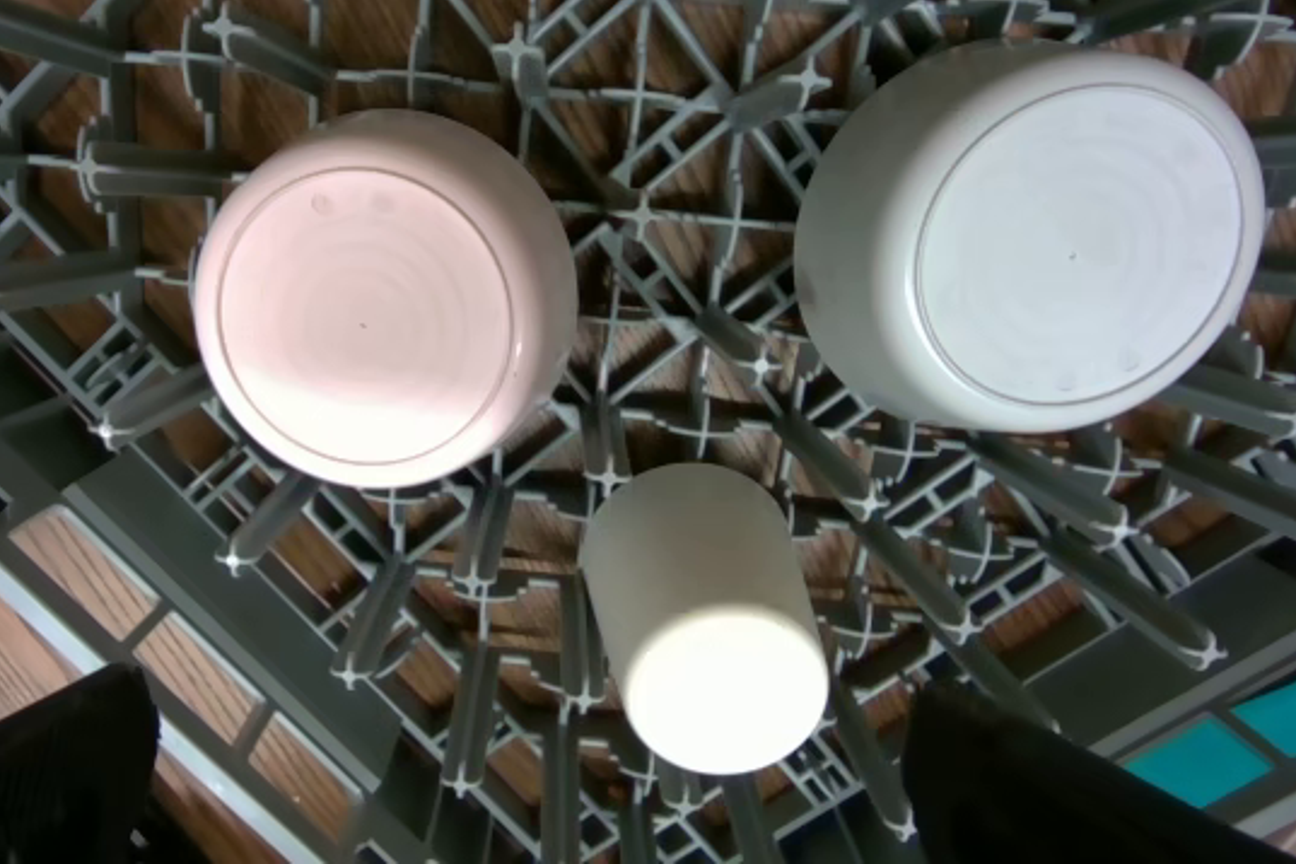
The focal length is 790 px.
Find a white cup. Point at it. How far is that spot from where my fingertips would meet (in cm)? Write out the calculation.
Where the fingertips would meet: pixel (525, 708), depth ≈ 9.5 cm
White cup: pixel (389, 293), depth ≈ 20.7 cm
Ahead = object depth − fingertip depth = 20.7 − 9.5 = 11.2 cm
Right of the fingertips ≈ -3.7 cm
Down from the fingertips ≈ -7.0 cm
Distance = √(ahead² + right² + down²) = √(11.2² + (-3.7)² + (-7.0)²) = 13.7 cm
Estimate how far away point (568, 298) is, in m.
0.23
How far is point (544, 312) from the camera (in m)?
0.21
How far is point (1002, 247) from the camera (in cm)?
20.1
